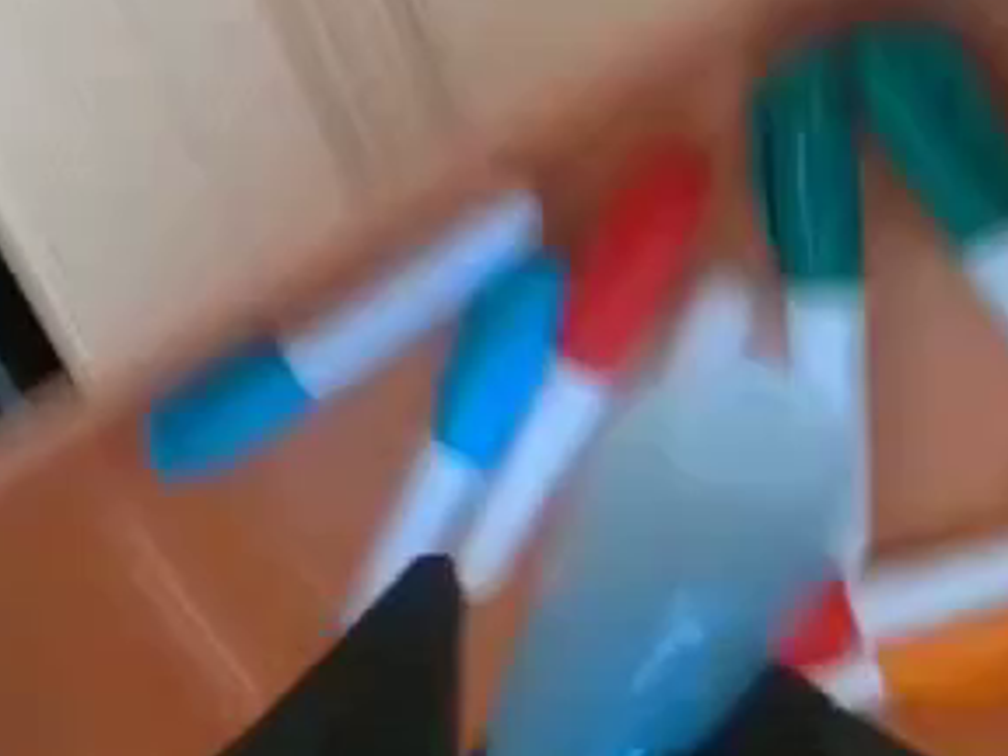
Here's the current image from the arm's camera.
(1) Within the frame, could more equal-width items be lined up side by side to the left of the blue cap located at (239, 404) than to its right?
Solution: No.
(2) If columns are counted from the image's left edge, is the red cap located at (628, 271)'s column number minus the blue cap located at (239, 404)'s negative or positive?
Solution: Positive.
